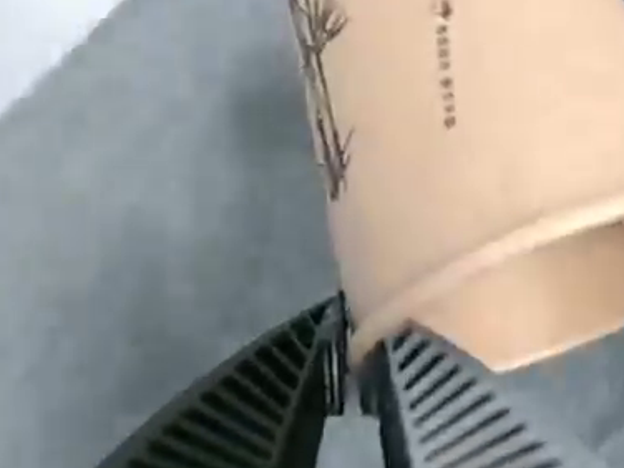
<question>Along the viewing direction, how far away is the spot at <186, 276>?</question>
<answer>29.8 cm</answer>
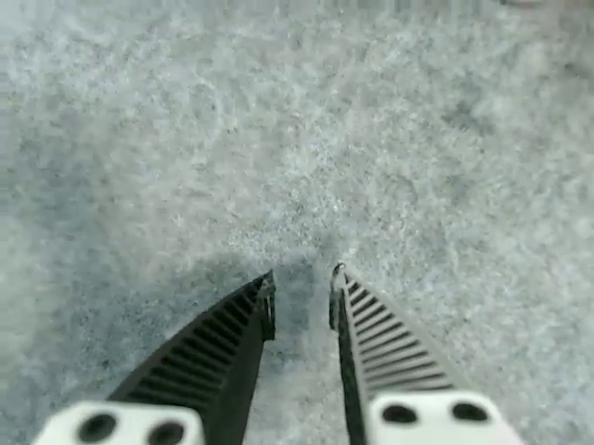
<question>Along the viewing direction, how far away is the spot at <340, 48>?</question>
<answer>13.2 cm</answer>
